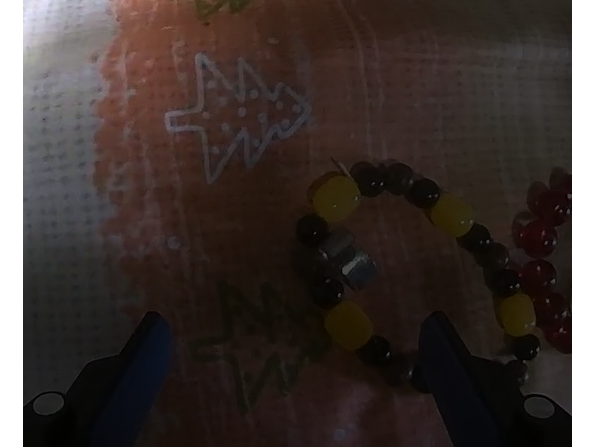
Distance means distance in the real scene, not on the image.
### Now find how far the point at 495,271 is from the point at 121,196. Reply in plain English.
The 3D distance between the point at 121,196 and the point at 495,271 comes to 12.0cm.

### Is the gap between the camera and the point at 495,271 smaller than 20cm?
Yes

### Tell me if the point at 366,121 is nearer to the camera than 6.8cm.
No

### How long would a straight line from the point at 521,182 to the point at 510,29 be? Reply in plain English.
The straight-line distance between the point at 521,182 and the point at 510,29 is 5.9cm.

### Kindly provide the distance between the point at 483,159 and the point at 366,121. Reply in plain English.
The 3D distance between the point at 483,159 and the point at 366,121 comes to 4.4cm.

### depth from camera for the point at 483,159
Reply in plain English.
The estimated depth of the point at 483,159 from the camera is 13.8cm.

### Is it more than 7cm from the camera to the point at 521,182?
Yes

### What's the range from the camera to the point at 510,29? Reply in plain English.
The camera sees the point at 510,29 at a depth of 13.9cm.

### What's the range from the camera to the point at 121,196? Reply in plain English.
The point at 121,196 lies at roughly 12.0cm from the camera.

